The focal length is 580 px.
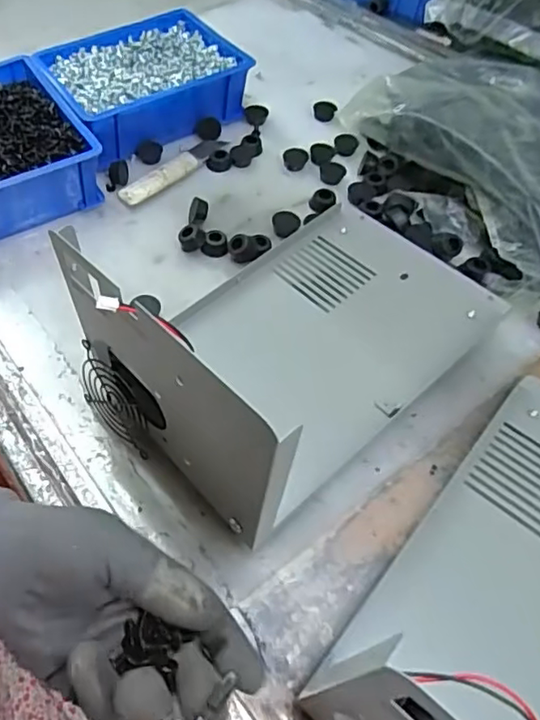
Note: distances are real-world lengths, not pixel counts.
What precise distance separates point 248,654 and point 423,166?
17.13 inches

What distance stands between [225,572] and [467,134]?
38.5cm

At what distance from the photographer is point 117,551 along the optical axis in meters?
0.271

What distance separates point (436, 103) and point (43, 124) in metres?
0.342

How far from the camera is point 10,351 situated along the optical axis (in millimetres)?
418

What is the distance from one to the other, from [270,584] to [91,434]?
15.0 centimetres

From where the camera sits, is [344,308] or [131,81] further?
[131,81]

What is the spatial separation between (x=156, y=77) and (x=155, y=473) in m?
0.419

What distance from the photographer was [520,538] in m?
0.395

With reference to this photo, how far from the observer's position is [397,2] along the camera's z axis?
76.2 cm

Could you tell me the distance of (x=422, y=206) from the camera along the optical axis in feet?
1.754

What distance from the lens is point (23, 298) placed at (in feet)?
1.474

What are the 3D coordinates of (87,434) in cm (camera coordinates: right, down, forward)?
(-13.5, 5.2, 39.4)

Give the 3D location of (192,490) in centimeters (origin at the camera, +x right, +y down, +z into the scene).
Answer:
(-5.8, 8.4, 38.4)

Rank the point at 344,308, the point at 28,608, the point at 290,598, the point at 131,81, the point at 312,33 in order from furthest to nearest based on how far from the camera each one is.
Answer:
the point at 312,33, the point at 131,81, the point at 344,308, the point at 290,598, the point at 28,608

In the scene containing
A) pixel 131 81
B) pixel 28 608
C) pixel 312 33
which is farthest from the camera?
pixel 312 33

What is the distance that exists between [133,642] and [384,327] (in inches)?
11.06

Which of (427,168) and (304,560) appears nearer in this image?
(304,560)

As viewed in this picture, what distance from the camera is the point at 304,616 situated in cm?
35.8

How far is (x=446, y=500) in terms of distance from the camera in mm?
403

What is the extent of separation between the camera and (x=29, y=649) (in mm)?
263

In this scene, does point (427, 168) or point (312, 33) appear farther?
point (312, 33)

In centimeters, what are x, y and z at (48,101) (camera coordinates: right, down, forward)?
(-21.6, -24.8, 50.0)
